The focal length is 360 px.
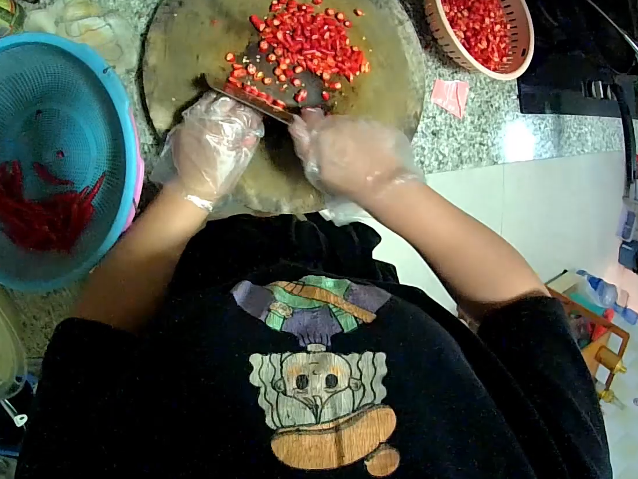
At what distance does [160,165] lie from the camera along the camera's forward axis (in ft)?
1.158

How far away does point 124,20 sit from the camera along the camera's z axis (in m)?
0.337

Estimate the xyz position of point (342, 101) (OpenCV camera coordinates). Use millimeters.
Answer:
(34, -169, 418)

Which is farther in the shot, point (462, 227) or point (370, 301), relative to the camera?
point (462, 227)

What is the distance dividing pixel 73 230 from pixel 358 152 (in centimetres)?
35.5

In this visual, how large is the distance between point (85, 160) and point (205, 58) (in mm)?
192

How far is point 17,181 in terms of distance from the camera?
0.324m

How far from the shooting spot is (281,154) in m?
0.415

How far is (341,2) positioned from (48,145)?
41.3 centimetres

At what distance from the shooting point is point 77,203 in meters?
0.364

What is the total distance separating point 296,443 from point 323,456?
0.053ft

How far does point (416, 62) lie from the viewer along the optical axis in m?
0.430

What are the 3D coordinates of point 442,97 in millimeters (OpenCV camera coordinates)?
(199, -213, 497)

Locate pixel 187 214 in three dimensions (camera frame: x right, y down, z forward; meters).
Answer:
(-0.136, -0.026, 0.352)

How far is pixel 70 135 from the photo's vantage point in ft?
1.112

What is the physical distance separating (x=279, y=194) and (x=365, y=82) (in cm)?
18.2

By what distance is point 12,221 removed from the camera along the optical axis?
33.5cm

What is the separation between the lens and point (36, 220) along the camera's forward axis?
0.349 m

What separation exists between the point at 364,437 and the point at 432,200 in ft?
0.731
